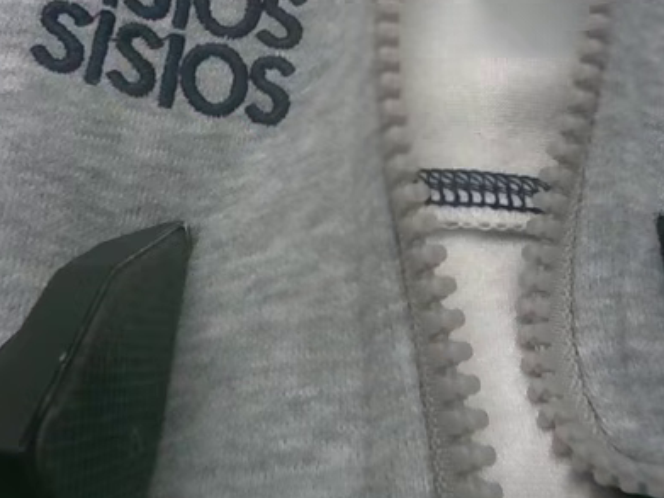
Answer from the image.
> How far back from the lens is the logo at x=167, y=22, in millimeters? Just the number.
103
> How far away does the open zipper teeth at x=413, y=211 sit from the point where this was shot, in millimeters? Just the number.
87
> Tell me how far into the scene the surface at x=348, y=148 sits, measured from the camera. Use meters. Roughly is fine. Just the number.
0.09
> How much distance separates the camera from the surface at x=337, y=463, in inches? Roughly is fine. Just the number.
3
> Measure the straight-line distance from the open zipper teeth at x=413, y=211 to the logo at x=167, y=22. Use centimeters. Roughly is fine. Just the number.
5
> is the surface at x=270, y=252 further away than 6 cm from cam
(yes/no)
Yes
